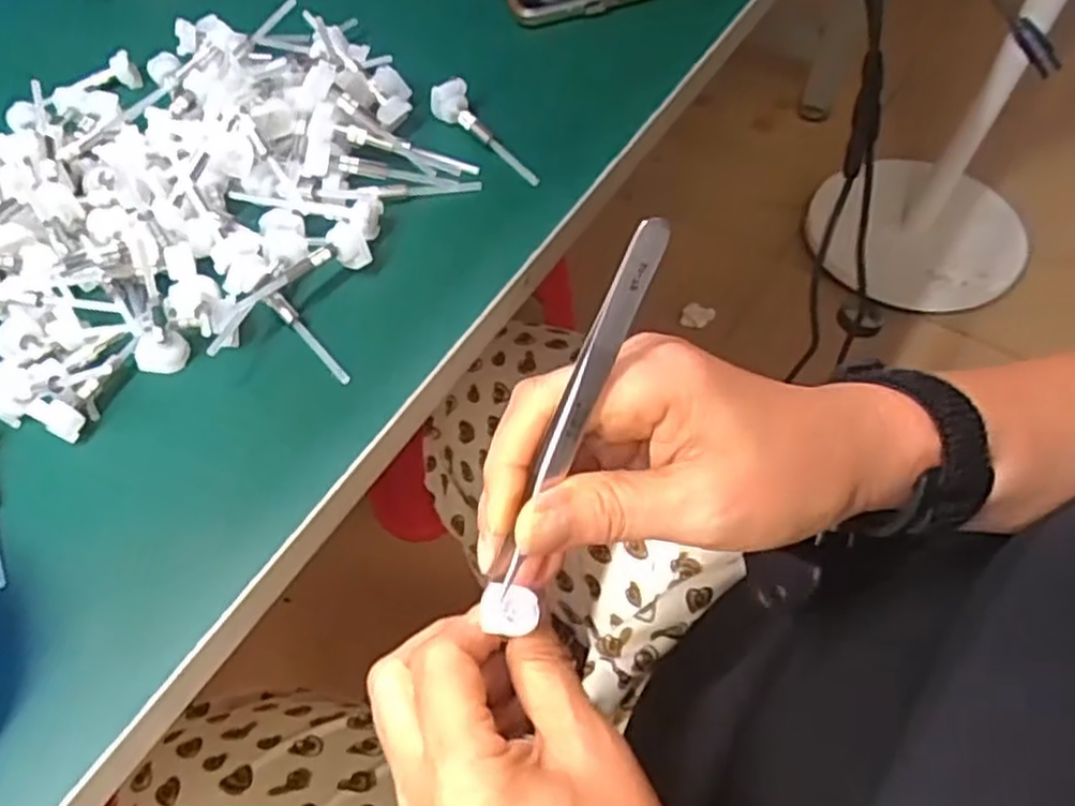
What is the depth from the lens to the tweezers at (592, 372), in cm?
23.6
